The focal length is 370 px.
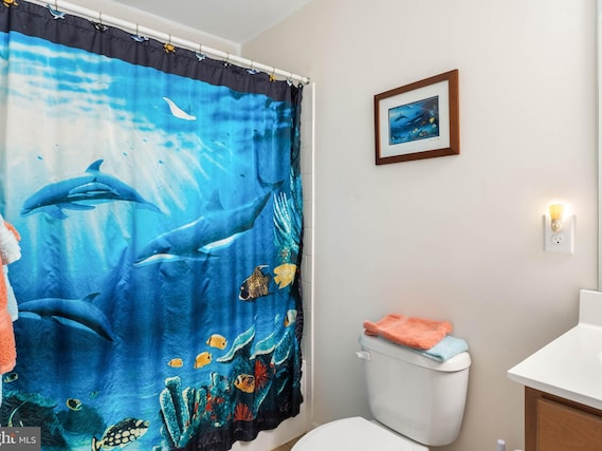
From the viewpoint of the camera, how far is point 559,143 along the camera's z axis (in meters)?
1.18

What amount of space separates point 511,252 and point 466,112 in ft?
1.79

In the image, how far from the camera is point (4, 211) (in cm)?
128

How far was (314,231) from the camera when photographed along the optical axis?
6.71 feet

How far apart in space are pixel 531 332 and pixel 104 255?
1572 millimetres

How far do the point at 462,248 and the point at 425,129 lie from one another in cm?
50

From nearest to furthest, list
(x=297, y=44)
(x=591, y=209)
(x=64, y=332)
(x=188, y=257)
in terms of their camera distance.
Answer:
(x=591, y=209), (x=64, y=332), (x=188, y=257), (x=297, y=44)

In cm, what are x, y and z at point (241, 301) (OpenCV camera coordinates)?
(-29, 37, 182)

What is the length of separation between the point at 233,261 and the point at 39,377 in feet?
2.77

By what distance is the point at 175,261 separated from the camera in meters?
1.63

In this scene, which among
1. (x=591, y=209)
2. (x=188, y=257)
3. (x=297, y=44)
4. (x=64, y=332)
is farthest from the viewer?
(x=297, y=44)

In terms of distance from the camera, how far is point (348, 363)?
1855mm

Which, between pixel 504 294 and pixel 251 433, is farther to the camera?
pixel 251 433

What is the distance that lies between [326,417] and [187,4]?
2.37 meters

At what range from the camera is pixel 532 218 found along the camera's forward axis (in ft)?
4.04

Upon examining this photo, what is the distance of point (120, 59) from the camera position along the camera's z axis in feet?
4.93

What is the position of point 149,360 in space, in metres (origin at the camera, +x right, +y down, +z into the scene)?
(-0.63, 0.57, 1.57)

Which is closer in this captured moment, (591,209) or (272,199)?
(591,209)

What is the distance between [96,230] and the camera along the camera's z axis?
1.45 m

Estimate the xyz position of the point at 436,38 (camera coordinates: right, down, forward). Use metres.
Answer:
(0.54, -0.75, 1.48)

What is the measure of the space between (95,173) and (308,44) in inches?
50.7

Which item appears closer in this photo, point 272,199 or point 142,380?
point 142,380

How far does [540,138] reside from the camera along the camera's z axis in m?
1.22
